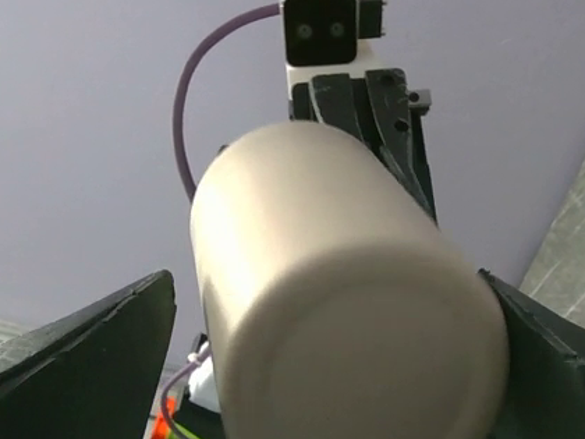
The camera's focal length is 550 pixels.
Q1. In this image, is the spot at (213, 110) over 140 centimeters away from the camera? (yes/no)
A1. No.

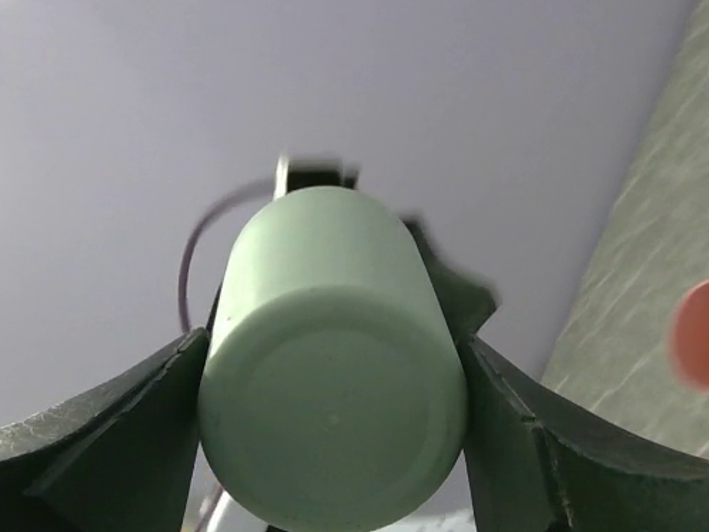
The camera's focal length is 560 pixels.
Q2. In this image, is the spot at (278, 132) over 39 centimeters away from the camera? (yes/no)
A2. Yes.

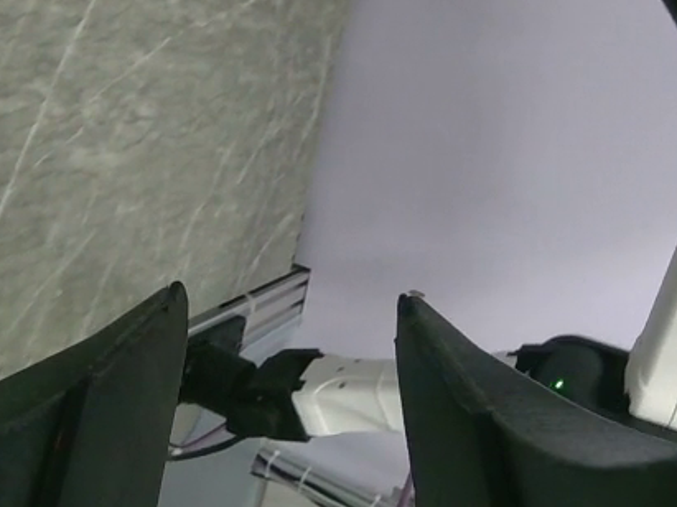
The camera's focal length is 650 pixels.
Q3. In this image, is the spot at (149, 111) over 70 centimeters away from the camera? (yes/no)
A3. No.

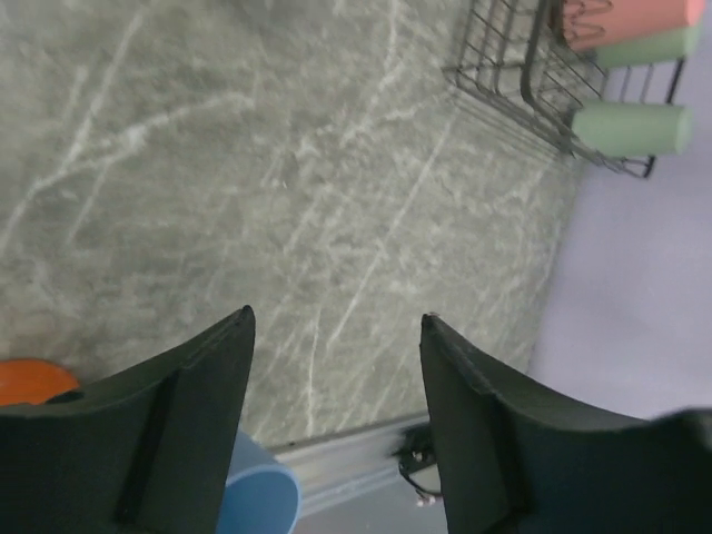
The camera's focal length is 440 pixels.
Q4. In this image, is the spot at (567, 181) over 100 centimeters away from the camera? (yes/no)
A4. No.

